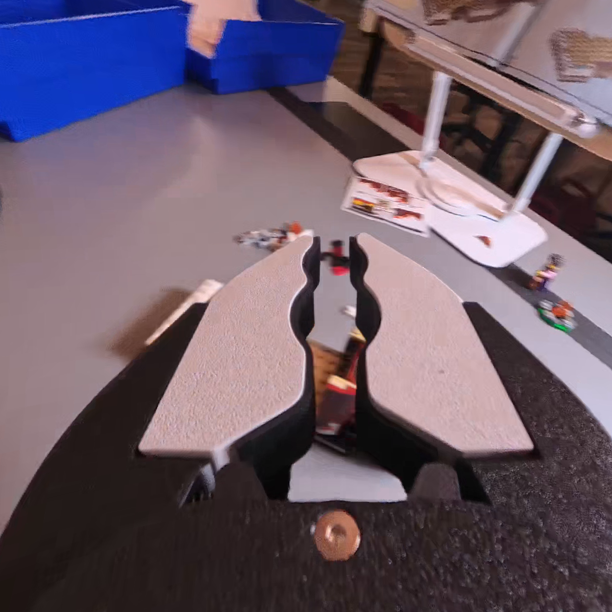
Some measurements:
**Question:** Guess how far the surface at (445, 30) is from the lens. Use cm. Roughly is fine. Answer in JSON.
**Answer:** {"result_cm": 35}

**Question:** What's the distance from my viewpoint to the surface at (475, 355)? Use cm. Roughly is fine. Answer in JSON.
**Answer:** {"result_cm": 8}

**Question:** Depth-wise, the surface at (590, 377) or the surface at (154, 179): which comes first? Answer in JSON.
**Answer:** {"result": "surface at (590, 377)"}

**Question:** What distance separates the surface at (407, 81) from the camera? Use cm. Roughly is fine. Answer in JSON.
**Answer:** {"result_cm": 354}

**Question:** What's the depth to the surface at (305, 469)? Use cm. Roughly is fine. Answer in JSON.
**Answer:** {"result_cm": 23}

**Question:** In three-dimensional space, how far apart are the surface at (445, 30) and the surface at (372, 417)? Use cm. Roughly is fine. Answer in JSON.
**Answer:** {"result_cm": 43}

